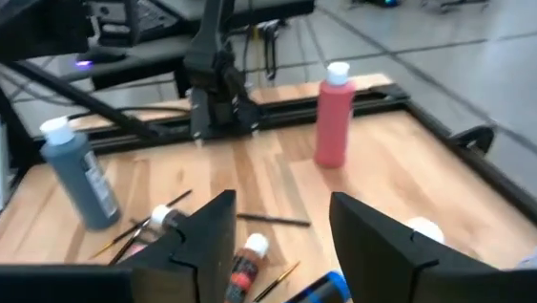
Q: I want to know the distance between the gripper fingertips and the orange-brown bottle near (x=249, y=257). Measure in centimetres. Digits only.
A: 26.0
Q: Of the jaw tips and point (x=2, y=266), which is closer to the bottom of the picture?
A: point (x=2, y=266)
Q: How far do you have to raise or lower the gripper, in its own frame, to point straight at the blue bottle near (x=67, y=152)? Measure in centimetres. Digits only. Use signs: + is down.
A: 7.1
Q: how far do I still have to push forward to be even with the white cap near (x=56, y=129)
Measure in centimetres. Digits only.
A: 23.9
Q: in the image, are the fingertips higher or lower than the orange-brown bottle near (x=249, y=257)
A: higher
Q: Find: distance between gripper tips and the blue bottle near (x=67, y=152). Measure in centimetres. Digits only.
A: 33.1
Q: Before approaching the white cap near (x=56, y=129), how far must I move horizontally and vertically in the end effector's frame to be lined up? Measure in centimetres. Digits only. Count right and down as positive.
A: [-23.5, 4.5]
